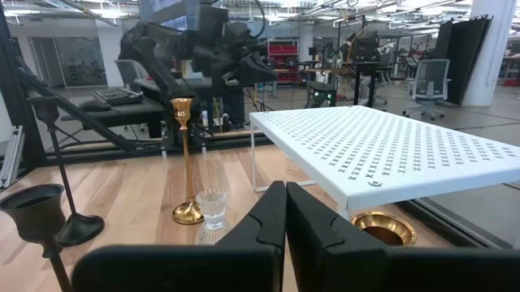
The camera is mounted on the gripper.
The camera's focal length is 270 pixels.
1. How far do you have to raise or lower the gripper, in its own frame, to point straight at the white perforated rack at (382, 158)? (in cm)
It's 4.2 centimeters down in the gripper's frame.
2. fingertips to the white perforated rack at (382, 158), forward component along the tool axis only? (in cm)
Still 13.5 centimeters.
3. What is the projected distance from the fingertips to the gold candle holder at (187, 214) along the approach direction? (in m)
I'd say 0.264 meters.
